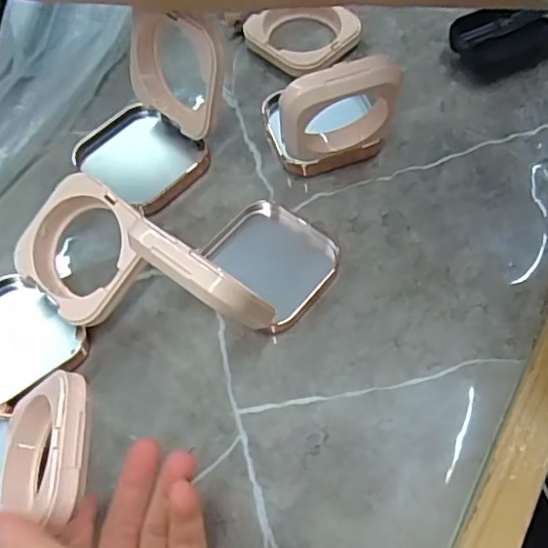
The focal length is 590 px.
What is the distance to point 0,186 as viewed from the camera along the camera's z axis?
437mm

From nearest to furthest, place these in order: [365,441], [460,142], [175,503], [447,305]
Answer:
[175,503]
[365,441]
[447,305]
[460,142]

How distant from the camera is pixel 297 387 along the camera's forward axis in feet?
1.155

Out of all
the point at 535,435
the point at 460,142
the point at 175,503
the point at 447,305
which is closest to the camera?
the point at 175,503

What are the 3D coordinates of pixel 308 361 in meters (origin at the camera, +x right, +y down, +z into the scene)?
(0.022, 0.054, 0.359)

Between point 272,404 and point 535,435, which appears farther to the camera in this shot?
point 272,404

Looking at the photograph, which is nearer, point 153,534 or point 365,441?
point 153,534

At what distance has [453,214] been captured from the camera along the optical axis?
40.2 centimetres

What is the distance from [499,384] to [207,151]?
0.261 metres

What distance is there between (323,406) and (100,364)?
0.453ft

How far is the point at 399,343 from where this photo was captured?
0.358 metres

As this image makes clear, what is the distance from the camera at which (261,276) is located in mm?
378

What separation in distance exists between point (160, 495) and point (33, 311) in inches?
6.84

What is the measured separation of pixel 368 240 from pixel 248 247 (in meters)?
0.081

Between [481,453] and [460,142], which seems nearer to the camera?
[481,453]

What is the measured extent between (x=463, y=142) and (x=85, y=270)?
0.282 metres

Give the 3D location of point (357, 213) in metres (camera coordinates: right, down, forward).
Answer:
(0.059, -0.041, 0.407)

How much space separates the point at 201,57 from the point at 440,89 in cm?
19.0

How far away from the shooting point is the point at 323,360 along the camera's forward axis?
1.178 feet

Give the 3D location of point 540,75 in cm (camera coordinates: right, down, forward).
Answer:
(21.3, -15.8, 45.9)

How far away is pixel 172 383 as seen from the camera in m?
0.362

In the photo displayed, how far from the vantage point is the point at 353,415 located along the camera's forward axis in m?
0.340

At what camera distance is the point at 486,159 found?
42.1cm
